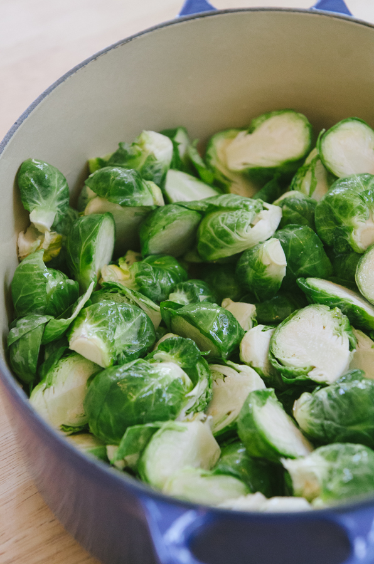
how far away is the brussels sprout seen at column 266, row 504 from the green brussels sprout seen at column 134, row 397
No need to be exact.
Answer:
Close to 7 cm.
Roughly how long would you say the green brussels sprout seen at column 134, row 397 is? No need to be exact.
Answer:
4 cm or so.
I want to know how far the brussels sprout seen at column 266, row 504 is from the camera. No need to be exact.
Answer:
24 cm.
